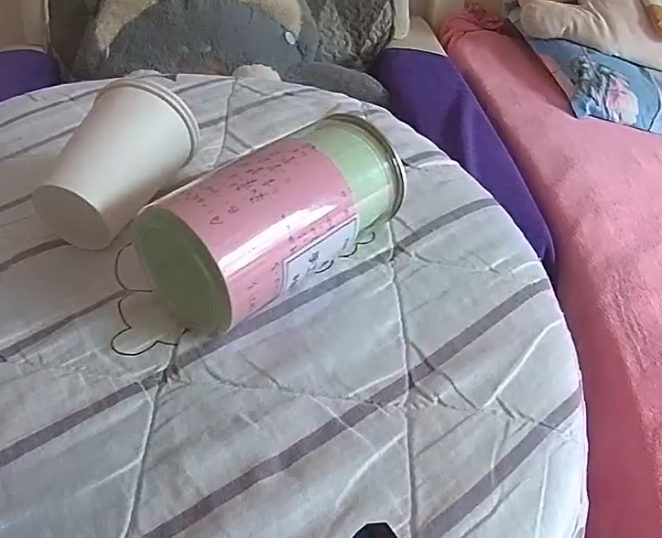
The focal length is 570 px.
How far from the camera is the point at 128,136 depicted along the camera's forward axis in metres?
0.304

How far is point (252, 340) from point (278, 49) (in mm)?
781

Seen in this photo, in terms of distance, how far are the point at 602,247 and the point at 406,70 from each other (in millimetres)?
451

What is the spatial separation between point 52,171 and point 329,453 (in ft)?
0.682

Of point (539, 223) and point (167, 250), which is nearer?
point (167, 250)

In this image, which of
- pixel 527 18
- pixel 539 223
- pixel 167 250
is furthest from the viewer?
pixel 527 18

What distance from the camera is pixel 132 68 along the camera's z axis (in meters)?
0.894

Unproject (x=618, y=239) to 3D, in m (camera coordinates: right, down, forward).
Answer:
(0.364, -0.054, 0.643)

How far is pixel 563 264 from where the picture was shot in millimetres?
640

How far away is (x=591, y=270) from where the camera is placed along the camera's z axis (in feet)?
1.989

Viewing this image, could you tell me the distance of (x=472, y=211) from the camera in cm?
36.4

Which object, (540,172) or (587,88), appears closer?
(540,172)

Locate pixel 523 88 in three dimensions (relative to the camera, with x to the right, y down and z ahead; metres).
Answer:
(0.358, -0.327, 0.939)

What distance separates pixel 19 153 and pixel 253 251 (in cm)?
26.5

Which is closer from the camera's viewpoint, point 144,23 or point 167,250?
point 167,250

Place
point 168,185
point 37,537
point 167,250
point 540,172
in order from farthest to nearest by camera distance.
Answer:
point 540,172, point 168,185, point 167,250, point 37,537

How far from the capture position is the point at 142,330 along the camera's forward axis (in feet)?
0.860

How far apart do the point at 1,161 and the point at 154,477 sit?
30.1cm

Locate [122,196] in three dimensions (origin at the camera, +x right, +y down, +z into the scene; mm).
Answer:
(-110, -42, 292)

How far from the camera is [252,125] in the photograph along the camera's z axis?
0.418 meters

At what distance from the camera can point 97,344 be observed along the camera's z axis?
0.252 metres

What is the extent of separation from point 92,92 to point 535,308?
1.323ft

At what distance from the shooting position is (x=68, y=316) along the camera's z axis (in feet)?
0.869
